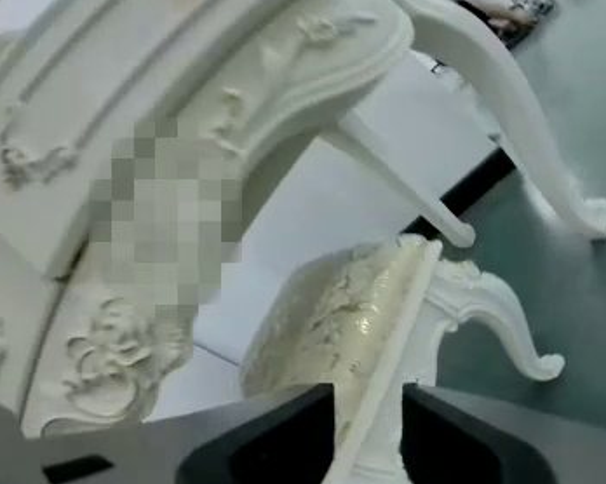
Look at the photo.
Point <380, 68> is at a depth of 7 inches.
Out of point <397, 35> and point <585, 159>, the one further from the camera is point <585, 159>.
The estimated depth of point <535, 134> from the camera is 11 inches.
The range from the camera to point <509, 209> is 25 inches.
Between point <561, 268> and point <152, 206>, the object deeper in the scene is point <561, 268>.
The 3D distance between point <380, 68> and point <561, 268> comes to 22 inches.
